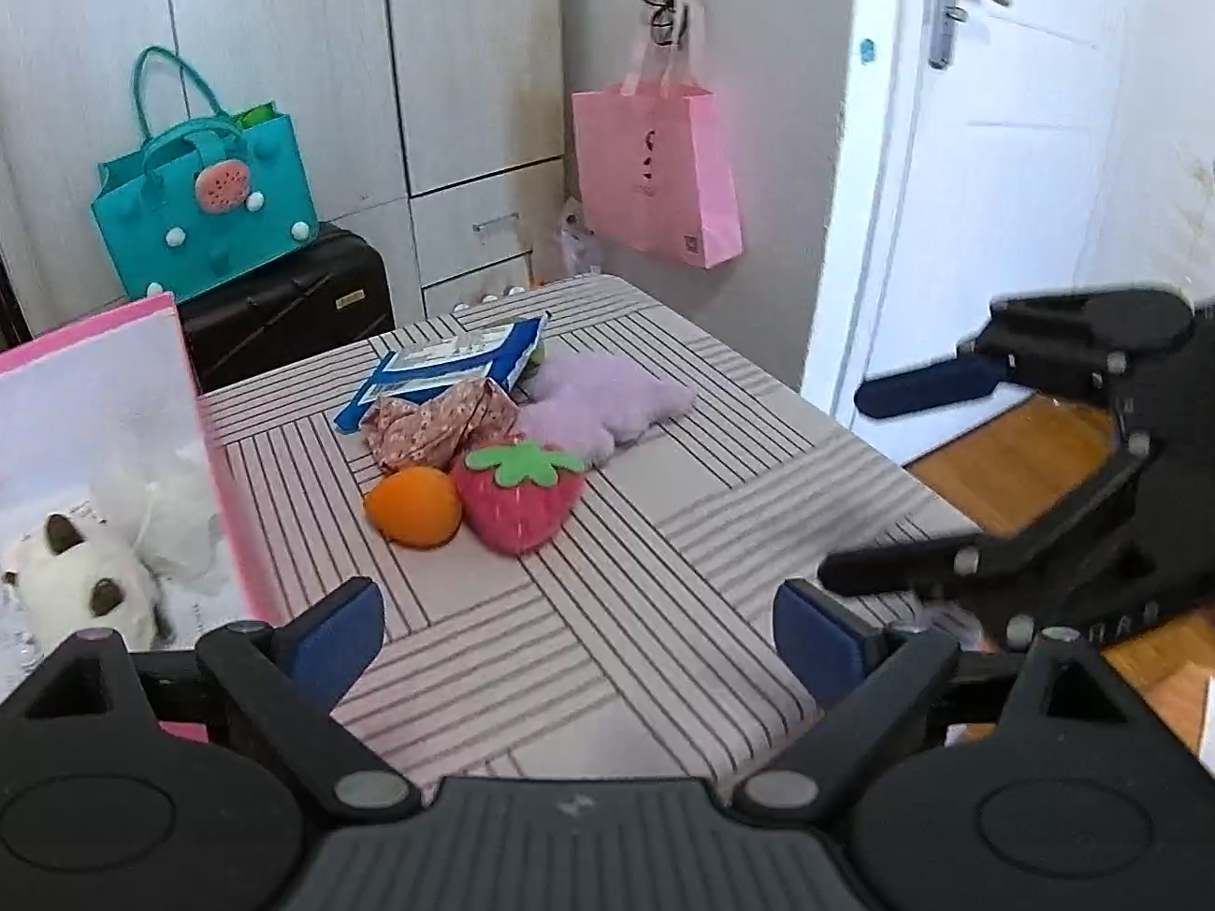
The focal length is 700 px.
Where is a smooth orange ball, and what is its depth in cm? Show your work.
Pixel: (414, 509)
Endpoints: (399, 471), (428, 548)
Size in pixels = √((428 − 399)² + (548 − 471)²) = 82 px
True size ≈ 4.2 cm
Distance from the camera = focal length × true size / size in pixels = 700 × 4.2 / 82 = 35.9 cm
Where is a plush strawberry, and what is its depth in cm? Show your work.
Pixel: (518, 492)
Endpoints: (464, 513), (584, 474)
Size in pixels = √((584 − 464)² + (513 − 474)²) = 126 px
True size ≈ 6.3 cm
Distance from the camera = focal length × true size / size in pixels = 700 × 6.3 / 126 = 35.0 cm
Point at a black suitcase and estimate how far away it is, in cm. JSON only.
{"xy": [321, 297], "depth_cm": 93.2}
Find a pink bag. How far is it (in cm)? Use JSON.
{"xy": [653, 163], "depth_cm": 101.6}
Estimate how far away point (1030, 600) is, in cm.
14.5
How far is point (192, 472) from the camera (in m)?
0.340
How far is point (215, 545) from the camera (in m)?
0.336
